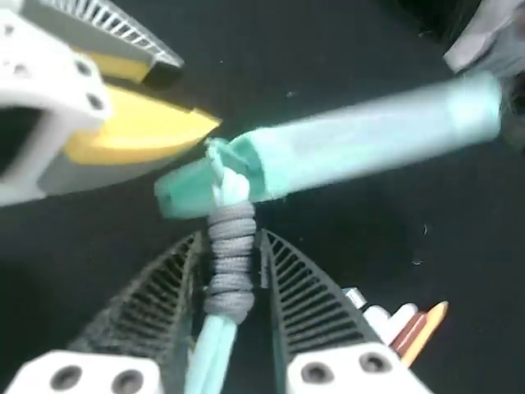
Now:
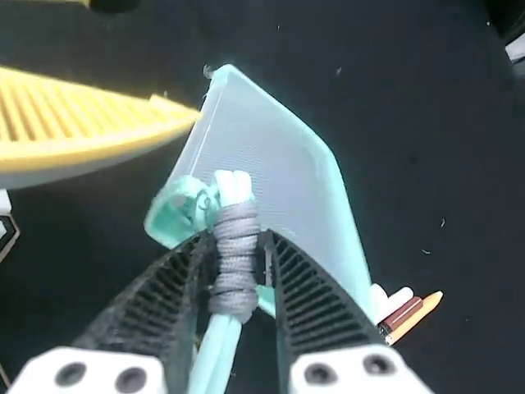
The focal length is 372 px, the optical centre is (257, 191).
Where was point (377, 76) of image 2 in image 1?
[335, 94]
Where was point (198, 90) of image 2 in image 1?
hidden
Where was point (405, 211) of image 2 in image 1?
[389, 223]
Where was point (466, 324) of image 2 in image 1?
[477, 336]
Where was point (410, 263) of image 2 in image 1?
[405, 277]
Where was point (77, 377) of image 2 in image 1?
on the gripper
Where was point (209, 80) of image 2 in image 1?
hidden
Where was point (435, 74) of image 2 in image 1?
[390, 87]
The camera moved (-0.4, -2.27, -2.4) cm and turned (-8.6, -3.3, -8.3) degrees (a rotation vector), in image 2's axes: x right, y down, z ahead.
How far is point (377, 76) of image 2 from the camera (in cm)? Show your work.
In image 1: (335, 94)
Lens distortion: small
Corrected for the turn = (335, 94) rotated by (8.6, 3.3, 8.3) degrees = (381, 45)
Disparity in y = 45 - 76 = -31 px
Pixels from centre = 45 - 191 = -146 px
Depth = (focal length * move down - pixels from centre * move ahead) / disparity = (372 * (-2.27) - (-146) * (-2.4)) / (-31) = (-844.44 - 350.4) / (-31) = -1194.84 / (-31) = 38.5 cm
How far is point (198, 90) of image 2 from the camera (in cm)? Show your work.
In image 1: hidden, so can't triangulate
Estimated depth ≈ 32.6 cm
